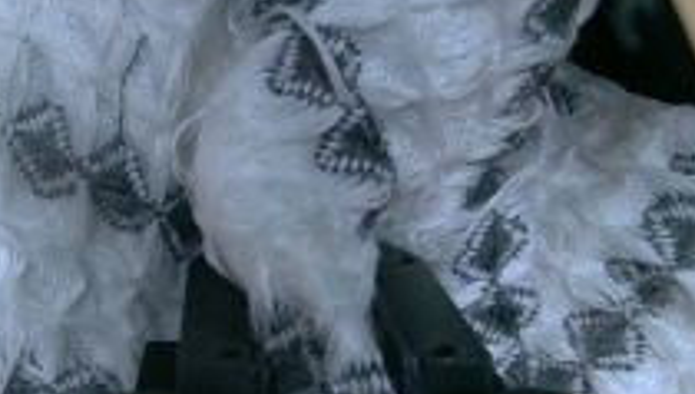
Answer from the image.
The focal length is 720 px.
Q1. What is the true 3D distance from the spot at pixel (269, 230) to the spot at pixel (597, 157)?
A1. 2.4 in

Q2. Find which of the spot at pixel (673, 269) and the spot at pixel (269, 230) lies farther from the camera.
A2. The spot at pixel (673, 269)

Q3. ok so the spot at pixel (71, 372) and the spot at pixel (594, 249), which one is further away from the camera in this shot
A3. The spot at pixel (594, 249)

